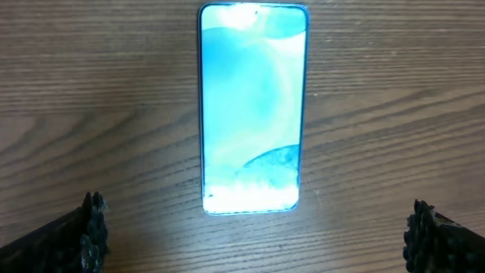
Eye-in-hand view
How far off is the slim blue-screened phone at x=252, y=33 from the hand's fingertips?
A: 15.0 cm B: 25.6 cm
A
